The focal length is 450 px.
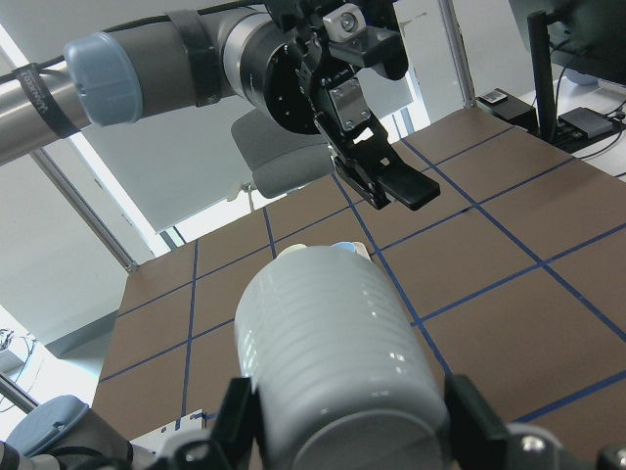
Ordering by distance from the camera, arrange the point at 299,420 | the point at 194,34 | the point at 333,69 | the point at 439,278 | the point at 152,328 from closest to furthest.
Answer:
the point at 299,420 → the point at 333,69 → the point at 194,34 → the point at 439,278 → the point at 152,328

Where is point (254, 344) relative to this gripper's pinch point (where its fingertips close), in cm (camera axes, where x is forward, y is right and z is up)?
(0.0, -3.3, 1.9)

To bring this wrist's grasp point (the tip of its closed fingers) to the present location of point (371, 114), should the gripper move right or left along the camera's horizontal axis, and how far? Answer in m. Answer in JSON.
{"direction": "right", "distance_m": 0.031}

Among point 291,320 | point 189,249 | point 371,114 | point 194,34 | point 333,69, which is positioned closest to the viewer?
point 291,320

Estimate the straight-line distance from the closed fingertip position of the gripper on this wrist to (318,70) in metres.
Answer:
0.242

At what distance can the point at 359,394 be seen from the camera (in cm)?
12.5

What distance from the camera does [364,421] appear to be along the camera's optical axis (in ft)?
0.409

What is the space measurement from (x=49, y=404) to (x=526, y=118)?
1.259m

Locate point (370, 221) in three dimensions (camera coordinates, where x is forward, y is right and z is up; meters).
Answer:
(1.125, 0.136, 0.033)

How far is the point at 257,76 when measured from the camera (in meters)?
0.386

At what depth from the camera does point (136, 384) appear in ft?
3.286

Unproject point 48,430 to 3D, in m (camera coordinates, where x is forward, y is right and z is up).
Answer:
(0.585, -0.345, -0.253)

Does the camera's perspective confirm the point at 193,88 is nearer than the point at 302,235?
Yes

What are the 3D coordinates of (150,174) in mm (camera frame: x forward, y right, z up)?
(2557, -926, 339)

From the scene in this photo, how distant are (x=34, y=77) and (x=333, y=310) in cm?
45.9

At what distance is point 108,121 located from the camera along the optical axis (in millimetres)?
432

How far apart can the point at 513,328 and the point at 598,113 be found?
2.530 feet

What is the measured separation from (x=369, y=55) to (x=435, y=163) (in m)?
0.992

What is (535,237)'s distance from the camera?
854mm

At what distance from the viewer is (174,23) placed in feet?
1.397

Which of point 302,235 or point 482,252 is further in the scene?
point 302,235

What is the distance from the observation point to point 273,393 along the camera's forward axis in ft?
0.449

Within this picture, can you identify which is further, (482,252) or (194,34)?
(482,252)

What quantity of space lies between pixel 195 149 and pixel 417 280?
1.943m

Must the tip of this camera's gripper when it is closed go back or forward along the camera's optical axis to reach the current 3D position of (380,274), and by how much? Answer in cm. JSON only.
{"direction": "forward", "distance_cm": 2.9}

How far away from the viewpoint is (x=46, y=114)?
0.467 metres

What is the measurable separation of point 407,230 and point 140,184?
197.2 centimetres
